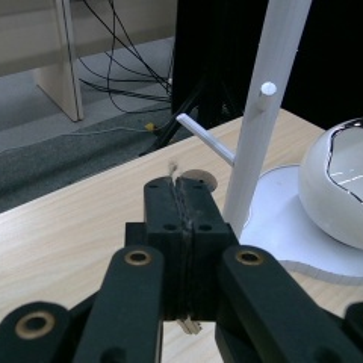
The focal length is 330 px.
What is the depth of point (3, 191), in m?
1.359
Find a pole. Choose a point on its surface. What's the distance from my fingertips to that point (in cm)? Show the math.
Where the fingertips would meet: pixel (174, 203), depth ≈ 11.4 cm
Pole: pixel (260, 123), depth ≈ 20.5 cm
Ahead = object depth - fingertip depth = 20.5 - 11.4 = 9.1 cm
Right of the fingertips ≈ 6.2 cm
Down from the fingertips ≈ -4.4 cm
Total distance = sqrt(ahead^2 + right^2 + down^2) = sqrt(9.1^2 + 6.2^2 + (-4.4)^2) = 11.9 cm
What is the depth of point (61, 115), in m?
1.800
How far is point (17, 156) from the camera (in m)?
1.534
